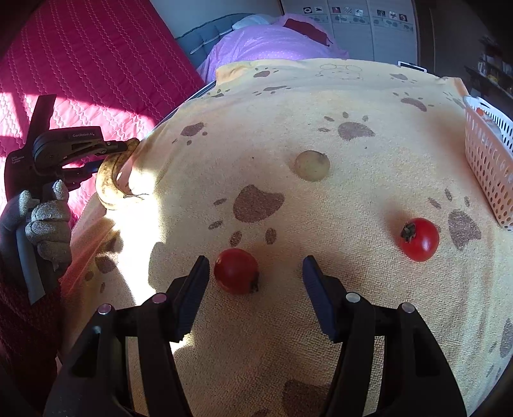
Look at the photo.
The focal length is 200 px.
(1) In the real world, how wide is the red tomato at (x=235, y=271), in inches? Round it.
Solution: 1
(2) Which is farther out, the red tomato at (x=235, y=271) or the pale round fruit at (x=312, y=166)?
Solution: pale round fruit
(3) What's the camera's distance to the banana at (x=107, y=182), in inches? Round it.
Solution: 8
